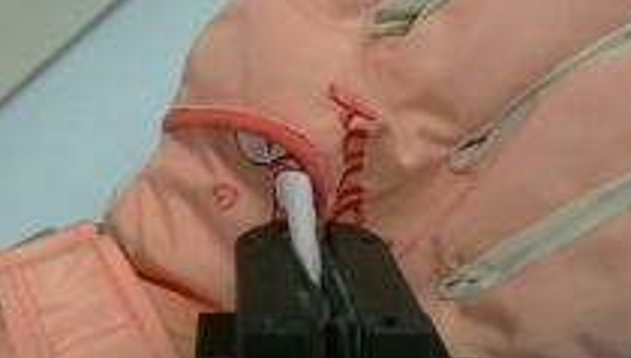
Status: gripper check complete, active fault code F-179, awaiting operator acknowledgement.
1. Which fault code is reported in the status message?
The reported fault code is F-179.
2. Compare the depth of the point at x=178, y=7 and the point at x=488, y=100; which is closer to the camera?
point at x=488, y=100
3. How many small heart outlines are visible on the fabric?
There is one small heart outline visible on the fabric.
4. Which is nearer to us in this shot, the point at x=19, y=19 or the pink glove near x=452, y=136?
pink glove near x=452, y=136
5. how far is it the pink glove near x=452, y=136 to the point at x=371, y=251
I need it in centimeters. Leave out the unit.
2.8
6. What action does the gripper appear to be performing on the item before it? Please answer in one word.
Grasping
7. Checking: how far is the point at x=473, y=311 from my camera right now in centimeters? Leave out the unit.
11.1
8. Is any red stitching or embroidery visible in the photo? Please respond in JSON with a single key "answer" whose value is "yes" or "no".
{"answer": "yes"}
